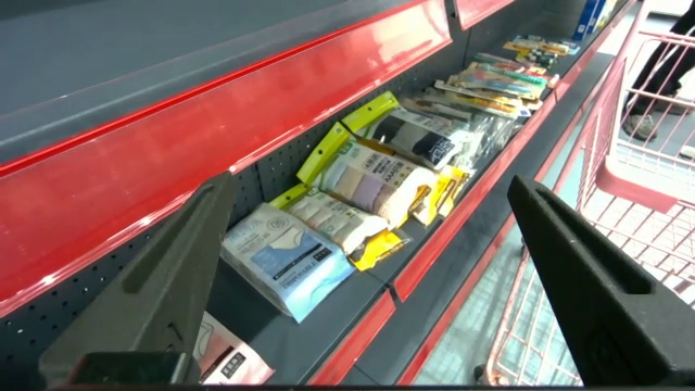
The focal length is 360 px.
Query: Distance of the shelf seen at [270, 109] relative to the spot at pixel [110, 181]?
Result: about 3.1 inches
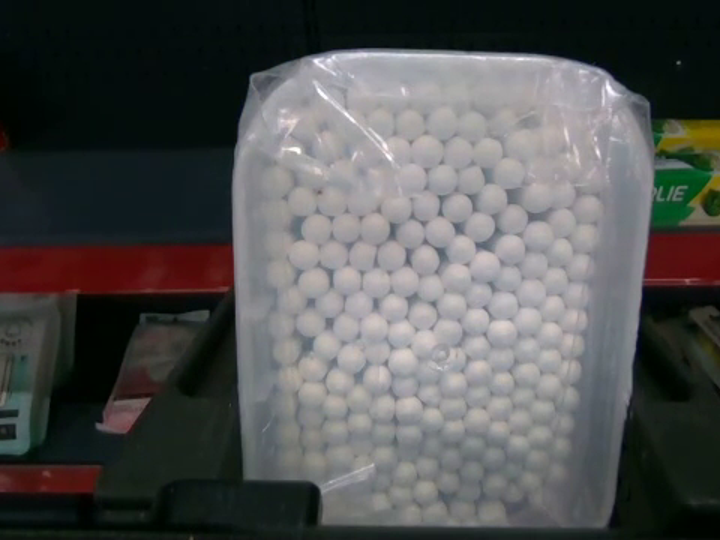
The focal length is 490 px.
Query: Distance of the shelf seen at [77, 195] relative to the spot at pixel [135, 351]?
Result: about 16.9 inches
